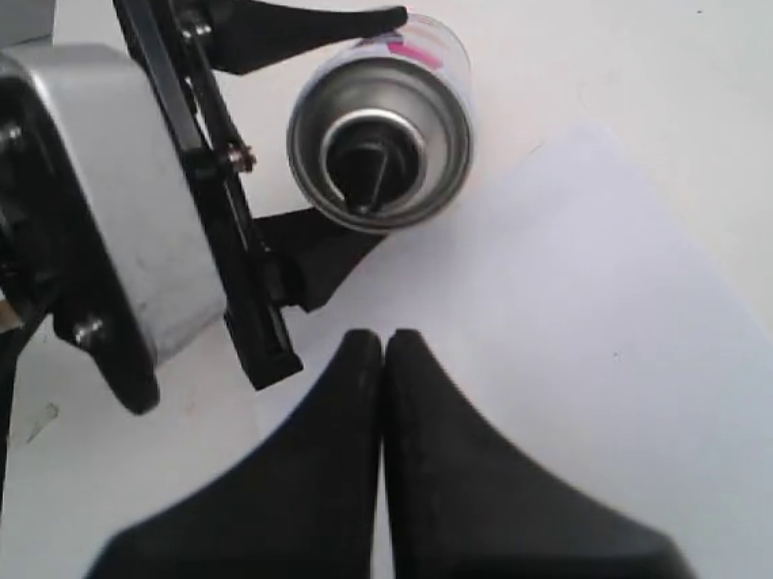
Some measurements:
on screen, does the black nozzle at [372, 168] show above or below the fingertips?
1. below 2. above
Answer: 2
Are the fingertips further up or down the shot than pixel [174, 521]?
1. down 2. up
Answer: 2
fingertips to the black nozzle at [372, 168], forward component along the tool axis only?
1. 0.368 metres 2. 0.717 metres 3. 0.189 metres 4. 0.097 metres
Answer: 4
